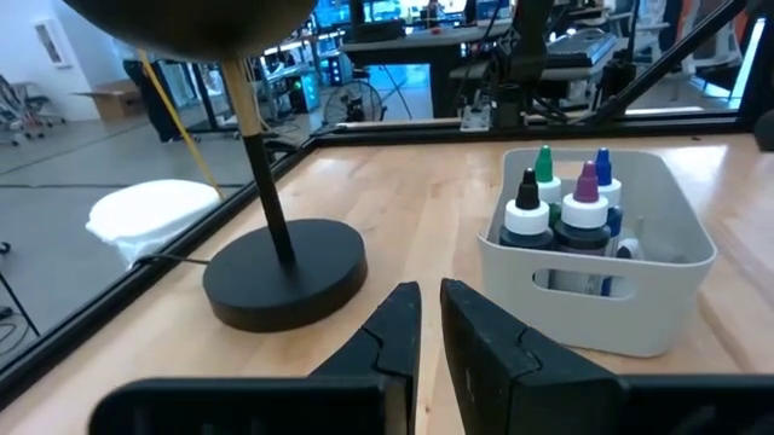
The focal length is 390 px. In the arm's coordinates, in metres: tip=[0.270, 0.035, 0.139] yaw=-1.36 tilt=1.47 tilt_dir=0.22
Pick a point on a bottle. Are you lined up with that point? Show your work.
Bottle: at (582, 231)
Spot straight below the gripper: below the picture
Offset right in the picture: about 0.107 m
Offset up in the picture: about 0.133 m
Picture right, in the arm's axes = (cos(yaw), sin(yaw)) = (cos(-1.36), sin(-1.36)) = (0.209, -0.978)
Picture up, in the arm's axes = (-sin(yaw), cos(yaw)) = (0.978, 0.209)
Move = offset right * picture right + offset up * picture up = 0.107 * (0.209, -0.978) + 0.133 * (0.978, 0.209) = (0.152, -0.077) m
Target = tip + move = (0.270, 0.035) + (0.152, -0.077) = (0.422, -0.042) m
Distance to move = sqrt(0.152^2 + (-0.077)^2) = 0.170 m
Lined up (within 0.02 m)? 0.170 >= 0.02, so no
